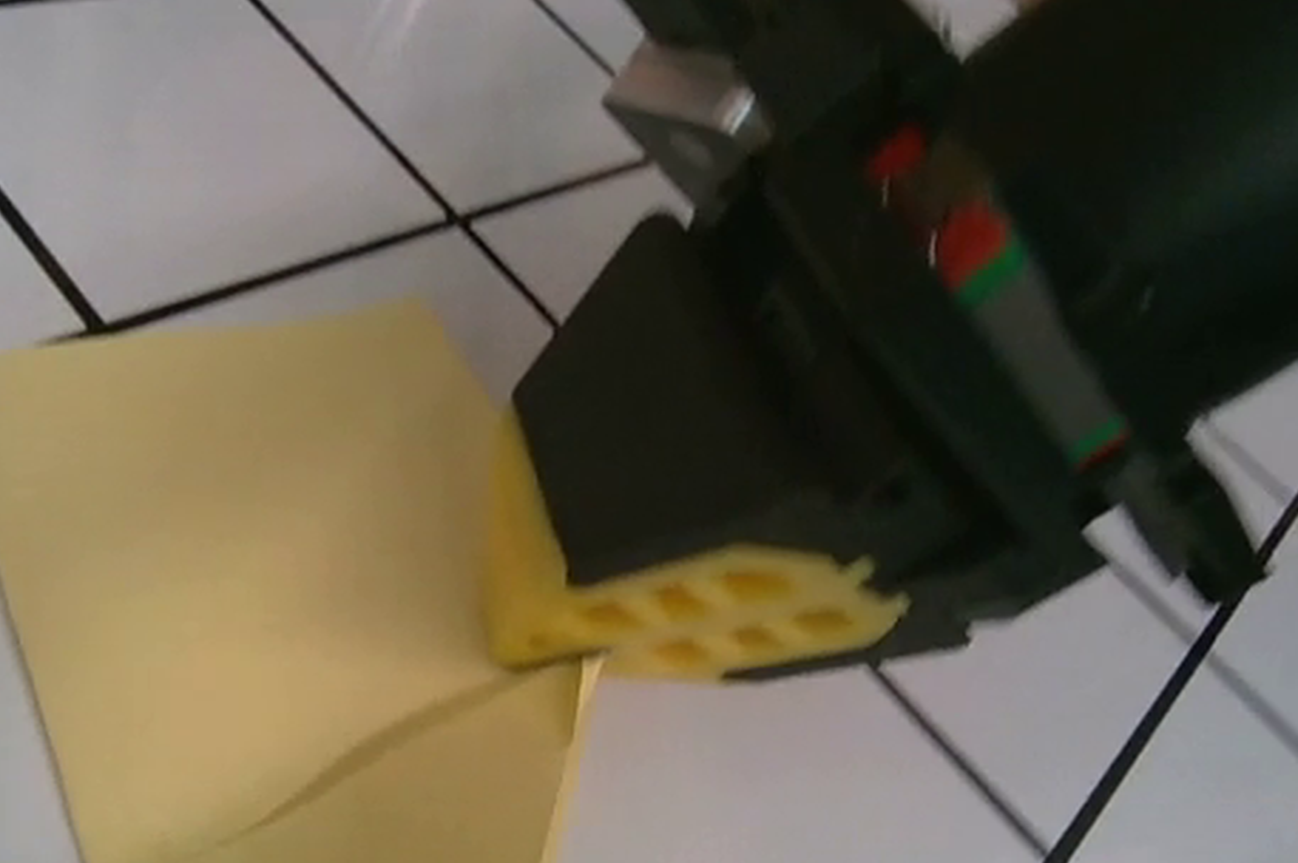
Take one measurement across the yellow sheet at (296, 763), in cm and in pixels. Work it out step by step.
Actual size ≈ 8.3 cm
Opposite edges: (76, 826), (584, 683)
Size in pixels = √((584 - 76)² + (826 - 683)²) = 528 px
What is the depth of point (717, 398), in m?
0.14
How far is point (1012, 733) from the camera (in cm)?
25.1
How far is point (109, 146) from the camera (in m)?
0.25
